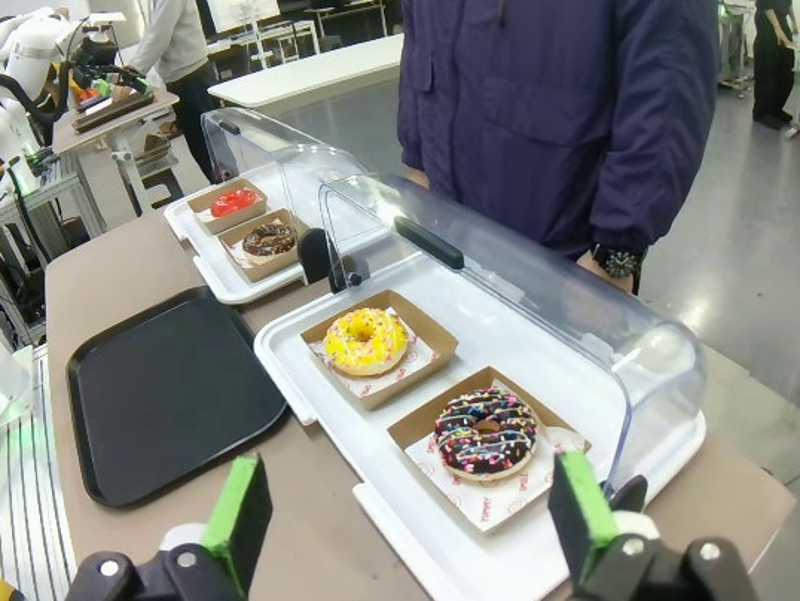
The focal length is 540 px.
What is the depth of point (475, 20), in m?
0.585
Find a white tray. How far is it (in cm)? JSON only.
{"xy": [485, 579], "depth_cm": 38.3}
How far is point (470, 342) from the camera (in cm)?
61.0
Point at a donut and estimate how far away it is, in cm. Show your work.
Position in the image: (485, 430)
Edge pixels: (437, 447), (535, 423)
Size in the image = sqrt((535 - 437)^2 + (447 - 423)^2) = 101 px
Actual size: about 9.0 cm
Distance from the camera = focal length * actual size / size in the image = 540 * 9.0 / 101 = 48.1 cm
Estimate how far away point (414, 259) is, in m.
0.730
